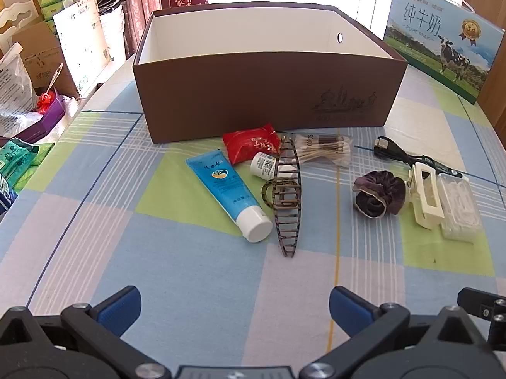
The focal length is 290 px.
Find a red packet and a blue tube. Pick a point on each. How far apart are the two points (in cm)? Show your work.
Red packet: at (250, 143), depth ≈ 33.1 cm
Blue tube: at (227, 193), depth ≈ 29.0 cm
Offset in the image plane ≈ 6.8 cm
Depth offset = 33.1 − 29.0 = 4.1 cm
Distance = √(offset in the image plane² + depth offset²) = √(6.8² + 4.1²) = 7.9 cm
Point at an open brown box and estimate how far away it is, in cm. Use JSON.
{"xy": [268, 88], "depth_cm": 31.3}
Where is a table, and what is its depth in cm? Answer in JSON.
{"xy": [202, 282], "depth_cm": 25.9}
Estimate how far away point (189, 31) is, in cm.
43.9
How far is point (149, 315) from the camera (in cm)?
24.1
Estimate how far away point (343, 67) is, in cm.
29.4
